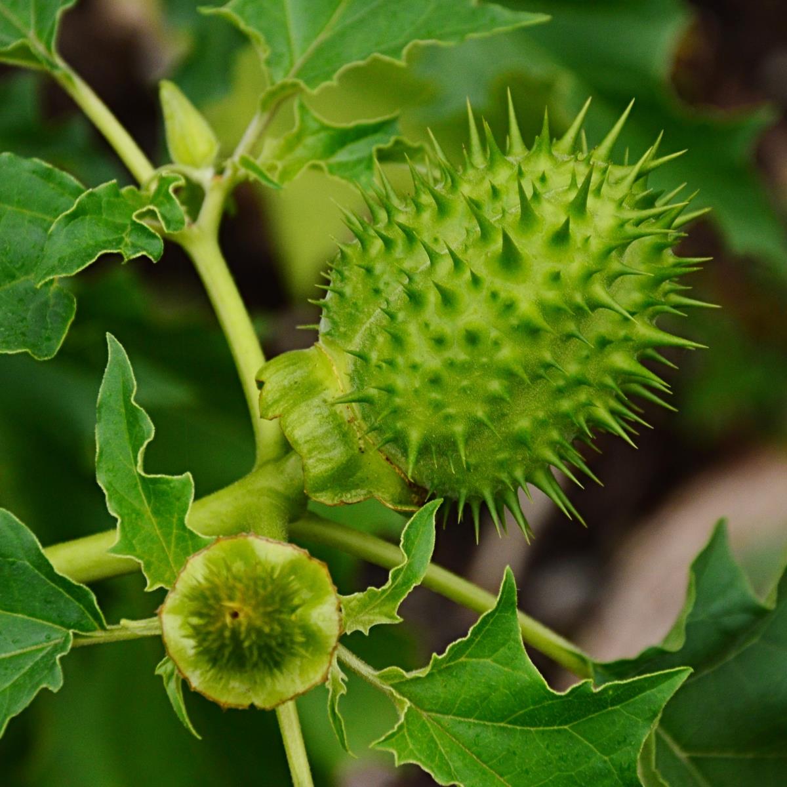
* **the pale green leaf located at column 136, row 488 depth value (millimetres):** 163
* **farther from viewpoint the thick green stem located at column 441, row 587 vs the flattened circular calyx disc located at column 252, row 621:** thick green stem
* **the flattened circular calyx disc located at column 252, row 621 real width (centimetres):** 1.8
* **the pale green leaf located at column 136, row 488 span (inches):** 1.0
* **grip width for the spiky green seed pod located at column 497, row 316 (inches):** 1.5
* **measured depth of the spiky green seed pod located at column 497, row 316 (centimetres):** 16.9
